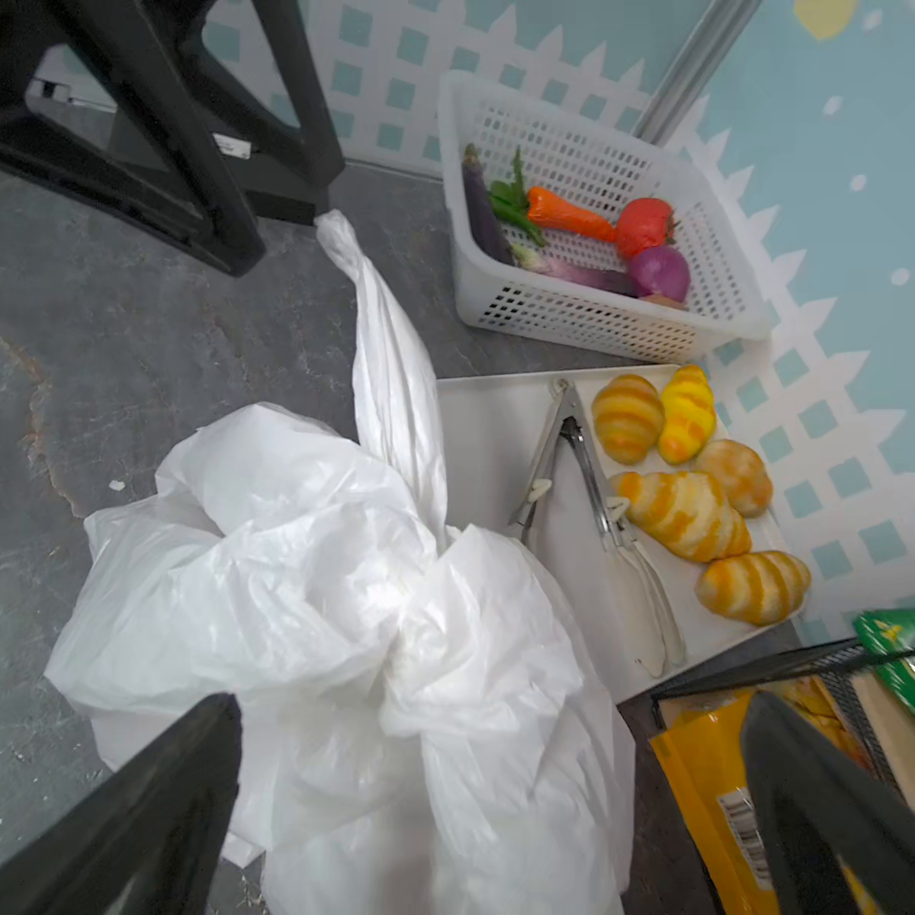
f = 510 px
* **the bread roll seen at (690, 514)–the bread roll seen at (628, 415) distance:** 9.9 cm
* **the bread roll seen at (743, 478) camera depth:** 48.9 cm
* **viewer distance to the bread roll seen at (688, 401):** 52.6 cm
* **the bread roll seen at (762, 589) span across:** 6.1 cm
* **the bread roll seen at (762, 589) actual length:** 9.7 cm
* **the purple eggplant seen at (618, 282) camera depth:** 55.6 cm
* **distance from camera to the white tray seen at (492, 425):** 45.6 cm
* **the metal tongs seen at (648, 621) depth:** 41.1 cm
